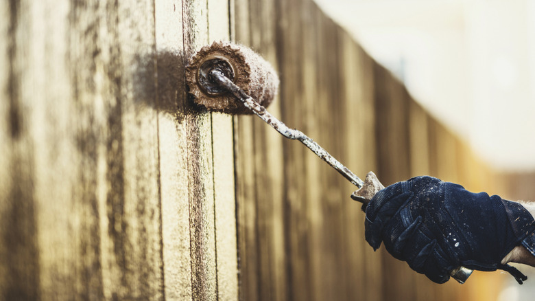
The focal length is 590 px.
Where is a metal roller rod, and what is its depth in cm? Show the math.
Position in the image: (283, 127)
Opposite edges: (209, 72), (363, 185)
Apparent span = √((363 − 209)² + (185 − 72)²) = 191 px
Actual span ≈ 22.2 cm
Distance = focal length × actual span / apparent span = 590 × 22.2 / 191 = 68.6 cm
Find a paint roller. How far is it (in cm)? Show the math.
Position in the image: (256, 93)
Opposite edges: (196, 53), (470, 274)
Apparent span = √((470 − 196)² + (274 − 53)²) = 352 px
Actual span ≈ 39.8 cm
Distance = focal length × actual span / apparent span = 590 × 39.8 / 352 = 66.7 cm
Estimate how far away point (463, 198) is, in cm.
71.0
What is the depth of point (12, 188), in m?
0.476
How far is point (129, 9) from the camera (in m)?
0.573
